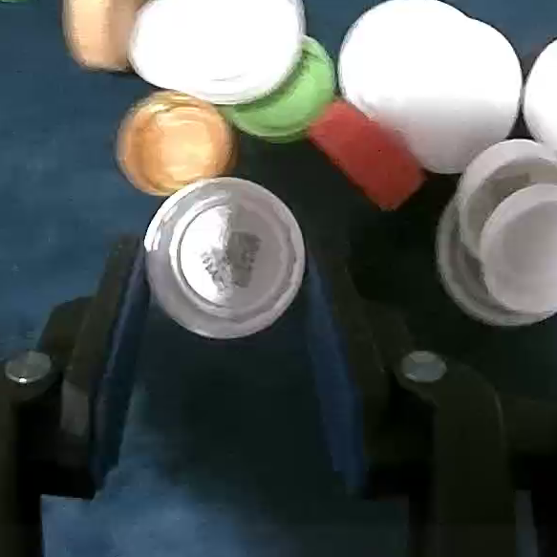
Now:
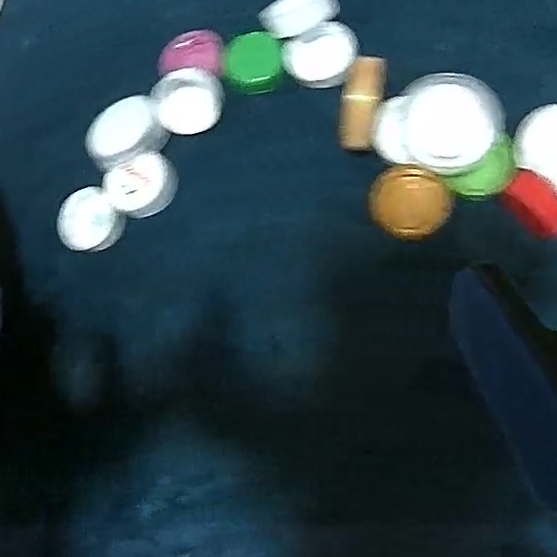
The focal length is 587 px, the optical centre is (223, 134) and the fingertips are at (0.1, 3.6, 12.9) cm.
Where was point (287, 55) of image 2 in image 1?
out of view
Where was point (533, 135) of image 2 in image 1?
[356, 43]
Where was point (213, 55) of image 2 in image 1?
out of view
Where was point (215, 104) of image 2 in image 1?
out of view
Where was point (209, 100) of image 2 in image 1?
out of view
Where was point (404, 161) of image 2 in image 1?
[165, 84]
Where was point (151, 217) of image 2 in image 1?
out of view
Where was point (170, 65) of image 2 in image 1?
out of view
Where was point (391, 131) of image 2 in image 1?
[143, 41]
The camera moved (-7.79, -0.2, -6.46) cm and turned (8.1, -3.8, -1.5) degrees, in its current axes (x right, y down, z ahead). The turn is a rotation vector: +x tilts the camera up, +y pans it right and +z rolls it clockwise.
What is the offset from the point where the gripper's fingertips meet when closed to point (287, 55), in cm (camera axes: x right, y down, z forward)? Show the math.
Match in image 1: out of view, so can't triangulate
Depth by eye: about 26.5 cm
Right of the camera = (x - centre x) * depth / focal length = (287 - 223) * 26.5 / 587 = 2.9 cm
Down from the camera = (y - centre y) * depth / focal length = (55 - 134) * 26.5 / 587 = -3.6 cm
Offset = (right, down, depth) - fingertips = (2.9, -3.6, 26.5) - (0.1, 3.6, 12.9) = (2.8, -7.2, 13.6) cm
Between the fingers? no
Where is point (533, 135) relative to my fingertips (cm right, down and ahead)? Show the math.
Match in image 1: (356, 43)
Lens distortion: too large to triangulate
Depth by eye: about 20.4 cm
Right of the camera: about 12.0 cm
Down from the camera: about 0.0 cm
Offset = (right, down, depth) - fingertips = (12.0, 0.0, 20.4) - (0.1, 3.6, 12.9) = (11.9, -3.6, 7.5) cm
Between the fingers? no
